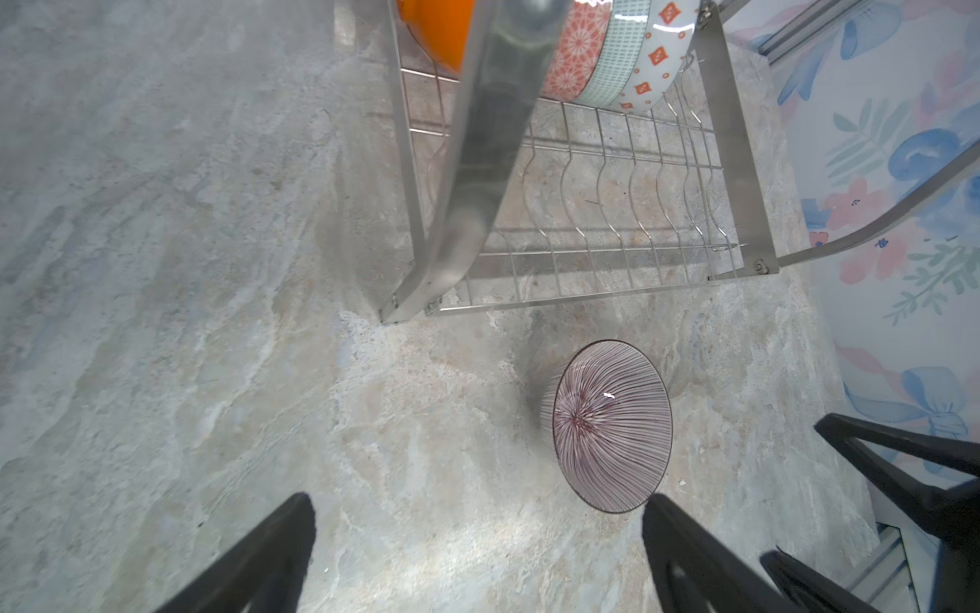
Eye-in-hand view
What's the distance between the gripper's fingertips and the orange bowl near (434, 32)?
A) 14.9 inches
B) 36.4 inches
C) 9.5 inches
D) 23.3 inches
C)
Project the fingertip-to-blurred rack leg near (493, 133) vector onto the approach axis: how long is it?
A) 6.1 inches
B) 11.6 inches
C) 3.2 inches
D) 1.7 inches
D)
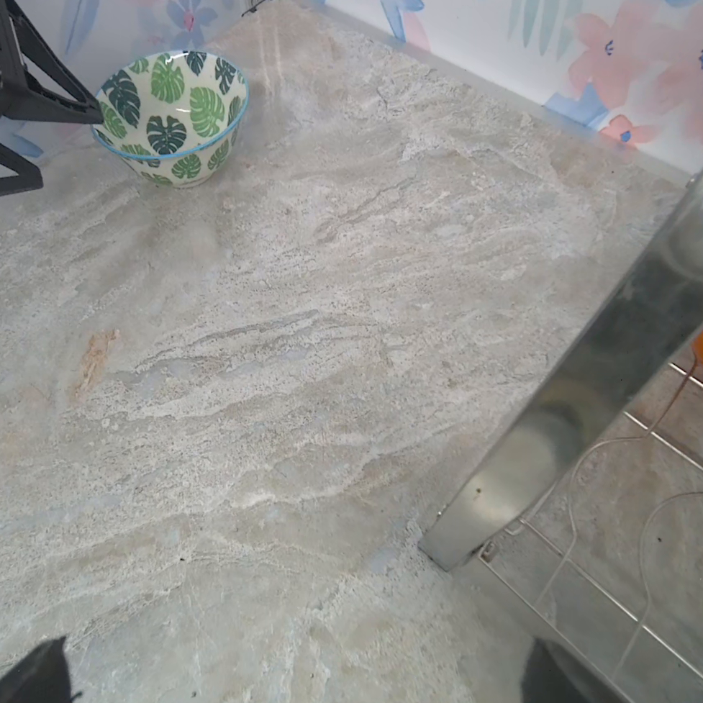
What's the distance between the gripper's fingertips and the green-leaf bowl near (171, 116)?
A) 11.7 inches
B) 5.3 inches
C) 7.8 inches
D) 17.3 inches
D)
Project the fingertip-to-dish rack near (691, 259) vector onto the approach axis: how long is it?
A) 1.1 inches
B) 1.7 inches
C) 2.7 inches
B)
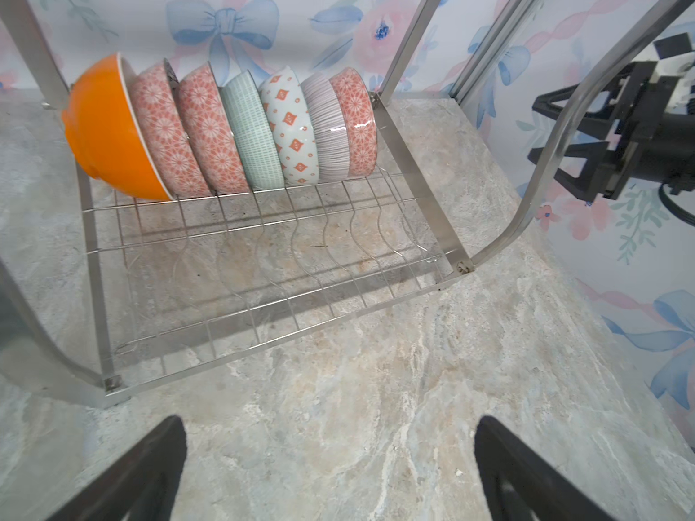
What's the distance between the gripper's fingertips and the orange bowl near (105, 131)?
A) 10.3 inches
B) 46.4 inches
C) 21.9 inches
A)
